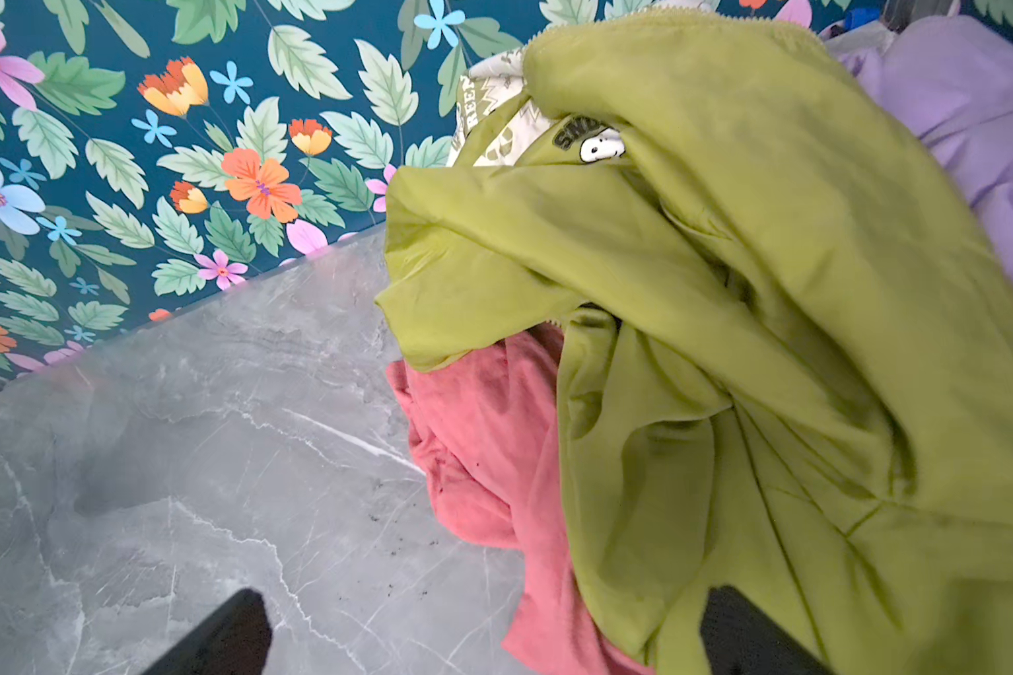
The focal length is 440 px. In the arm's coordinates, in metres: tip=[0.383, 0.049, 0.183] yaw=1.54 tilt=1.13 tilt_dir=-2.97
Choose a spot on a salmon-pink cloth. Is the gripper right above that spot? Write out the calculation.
Salmon-pink cloth: pixel (477, 408)
Where the gripper would land: (596, 649)
Gap right in the image ~ -0.048 m
Gap up in the image ~ 0.114 m
Image right, in the arm's axes = (cos(yaw), sin(yaw)) = (cos(1.54), sin(1.54)) = (0.031, 1.000)
Image up, in the arm's axes = (-sin(yaw), cos(yaw)) = (-1.000, 0.031)
Move = gap right * image right + gap up * image up = -0.048 * (0.031, 1.000) + 0.114 * (-1.000, 0.031) = (-0.115, -0.044) m
Goal = tip + move = (0.383, 0.049) + (-0.115, -0.044) = (0.268, 0.005) m
Length of the move = sqrt((-0.115)**2 + (-0.044)**2) = 0.123 m
Lined up (within 0.02 m)? 0.123 >= 0.02, so no
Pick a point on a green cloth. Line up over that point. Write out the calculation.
Green cloth: pixel (825, 422)
Where the gripper would land: (596, 649)
Gap right in the image ~ 0.095 m
Gap up in the image ~ 0.053 m
Image right, in the arm's axes = (cos(yaw), sin(yaw)) = (cos(1.54), sin(1.54)) = (0.031, 1.000)
Image up, in the arm's axes = (-sin(yaw), cos(yaw)) = (-1.000, 0.031)
Move = gap right * image right + gap up * image up = 0.095 * (0.031, 1.000) + 0.053 * (-1.000, 0.031) = (-0.050, 0.097) m
Goal = tip + move = (0.383, 0.049) + (-0.050, 0.097) = (0.333, 0.146) m
Length of the move = sqrt((-0.050)**2 + 0.097**2) = 0.109 m
Lined up to begin with (within 0.02 m)? 0.109 >= 0.02, so no
